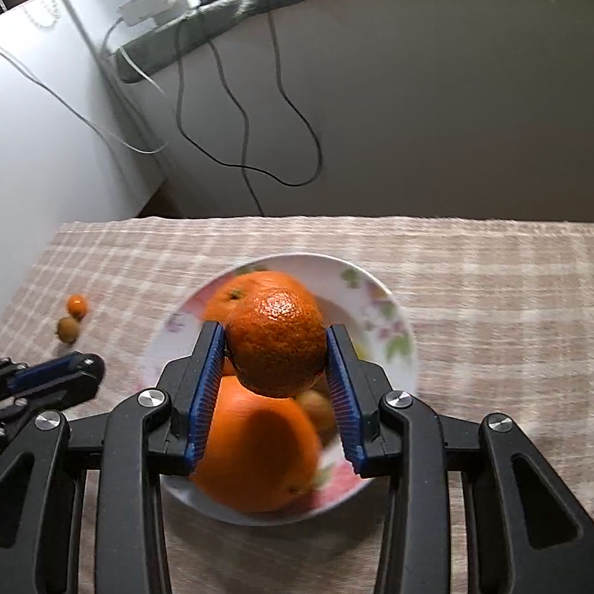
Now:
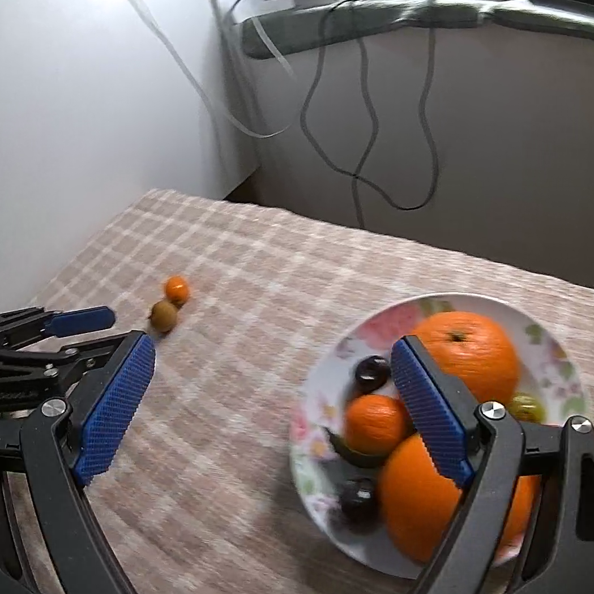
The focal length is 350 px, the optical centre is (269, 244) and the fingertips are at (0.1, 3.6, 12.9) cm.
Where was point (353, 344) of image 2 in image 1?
[181, 319]
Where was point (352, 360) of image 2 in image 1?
[183, 332]
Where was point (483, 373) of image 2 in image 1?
[255, 325]
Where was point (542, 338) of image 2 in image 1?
[359, 281]
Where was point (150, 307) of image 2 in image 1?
[62, 324]
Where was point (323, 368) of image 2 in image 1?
[157, 343]
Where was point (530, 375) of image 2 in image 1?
[352, 320]
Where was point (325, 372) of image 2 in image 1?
[160, 346]
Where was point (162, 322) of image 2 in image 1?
[68, 334]
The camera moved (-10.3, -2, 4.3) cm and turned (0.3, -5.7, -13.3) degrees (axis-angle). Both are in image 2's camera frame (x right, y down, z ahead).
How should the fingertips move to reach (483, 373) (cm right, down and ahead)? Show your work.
In image 1: (255, 325)
Lens distortion: too large to triangulate
Depth ≈ 13.8 cm
Right of the camera ≈ 10.3 cm
Down from the camera ≈ 6.2 cm
Offset = (right, down, depth) - fingertips = (10.3, 6.2, 13.8) - (0.1, 3.6, 12.9) = (10.2, 2.6, 0.9) cm
Would closing now pinch that exact spot? no
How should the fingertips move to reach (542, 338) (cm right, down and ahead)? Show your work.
In image 1: (359, 281)
Lens distortion: too large to triangulate
Depth ≈ 16.6 cm
Right of the camera ≈ 17.3 cm
Down from the camera ≈ 6.0 cm
Offset = (right, down, depth) - fingertips = (17.3, 6.0, 16.6) - (0.1, 3.6, 12.9) = (17.2, 2.4, 3.7) cm
Would closing now pinch that exact spot? no
